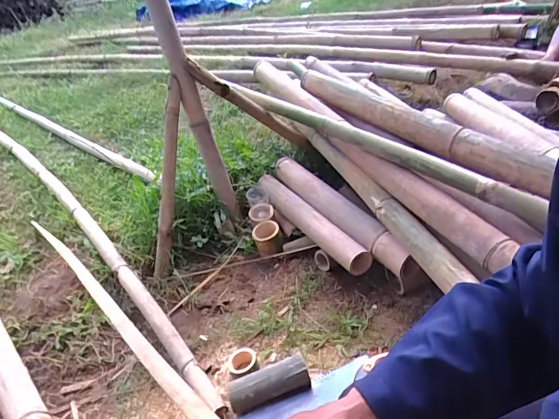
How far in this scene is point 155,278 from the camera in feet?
3.851

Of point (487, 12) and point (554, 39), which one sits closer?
point (554, 39)

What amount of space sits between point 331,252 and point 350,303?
0.136 meters

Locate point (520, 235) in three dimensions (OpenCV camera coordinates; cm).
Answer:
(46.5, 5.1, 74.5)

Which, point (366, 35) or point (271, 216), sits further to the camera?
point (366, 35)

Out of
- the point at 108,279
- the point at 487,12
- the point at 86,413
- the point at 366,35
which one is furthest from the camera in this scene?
the point at 366,35

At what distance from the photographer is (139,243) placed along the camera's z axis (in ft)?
4.128

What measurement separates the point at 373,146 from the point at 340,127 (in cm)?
13.4

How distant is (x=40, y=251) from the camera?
1.363 metres

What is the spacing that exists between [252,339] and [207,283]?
276mm

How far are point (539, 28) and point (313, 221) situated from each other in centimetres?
147.8

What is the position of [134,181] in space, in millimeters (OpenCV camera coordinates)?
(-506, -95, 1486)

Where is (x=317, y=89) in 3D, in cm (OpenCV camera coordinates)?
(12.5, -38.2, 131.5)

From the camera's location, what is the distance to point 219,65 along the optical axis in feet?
8.955

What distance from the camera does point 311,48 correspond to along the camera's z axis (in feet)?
7.745

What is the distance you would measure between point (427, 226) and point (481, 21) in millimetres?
1476

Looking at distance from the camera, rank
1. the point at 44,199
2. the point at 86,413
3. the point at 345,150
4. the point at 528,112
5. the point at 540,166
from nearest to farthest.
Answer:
the point at 540,166 < the point at 86,413 < the point at 345,150 < the point at 528,112 < the point at 44,199

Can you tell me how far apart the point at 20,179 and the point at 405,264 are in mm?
1638

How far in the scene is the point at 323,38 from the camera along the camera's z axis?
244.1cm

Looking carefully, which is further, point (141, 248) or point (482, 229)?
point (141, 248)

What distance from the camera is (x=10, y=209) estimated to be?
1621 millimetres

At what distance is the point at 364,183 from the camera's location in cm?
100.4

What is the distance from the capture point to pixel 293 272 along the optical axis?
112.6cm
